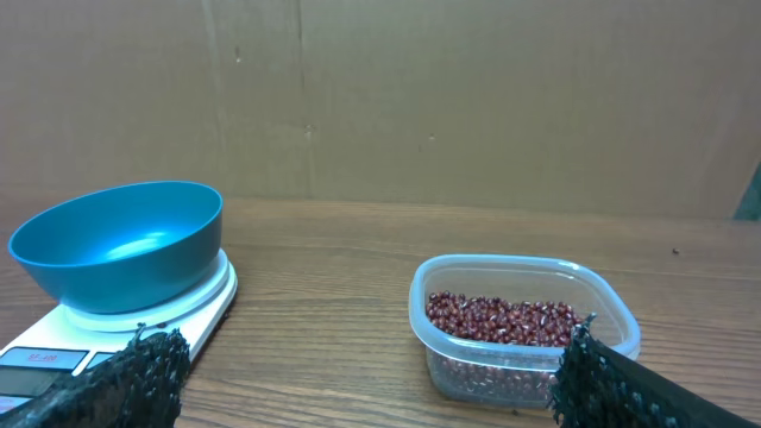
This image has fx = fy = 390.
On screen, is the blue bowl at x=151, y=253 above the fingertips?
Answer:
yes
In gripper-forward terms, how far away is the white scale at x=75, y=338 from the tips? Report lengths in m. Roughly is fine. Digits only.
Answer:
0.17
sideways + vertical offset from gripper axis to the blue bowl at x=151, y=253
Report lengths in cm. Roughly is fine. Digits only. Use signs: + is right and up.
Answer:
-18, -8
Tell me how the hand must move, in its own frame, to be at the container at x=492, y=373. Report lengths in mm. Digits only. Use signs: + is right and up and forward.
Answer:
77, -137, 120
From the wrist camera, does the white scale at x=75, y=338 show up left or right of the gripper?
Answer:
left
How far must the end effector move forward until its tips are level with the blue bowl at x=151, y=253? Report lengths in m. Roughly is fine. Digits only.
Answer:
0.18
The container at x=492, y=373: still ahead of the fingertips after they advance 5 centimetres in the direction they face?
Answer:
yes
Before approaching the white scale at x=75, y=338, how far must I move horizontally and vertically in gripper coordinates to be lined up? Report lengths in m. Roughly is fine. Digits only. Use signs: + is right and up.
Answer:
-0.25, -0.16
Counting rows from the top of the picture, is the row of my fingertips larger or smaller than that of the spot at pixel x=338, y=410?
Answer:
smaller
